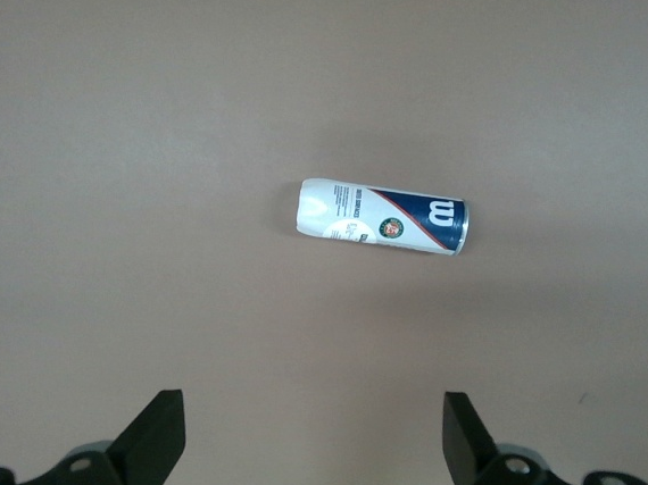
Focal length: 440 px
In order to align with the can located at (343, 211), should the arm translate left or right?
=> right
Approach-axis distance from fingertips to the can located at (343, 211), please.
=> Close to 38.6cm.
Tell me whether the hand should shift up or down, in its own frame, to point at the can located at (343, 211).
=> You'd move up.
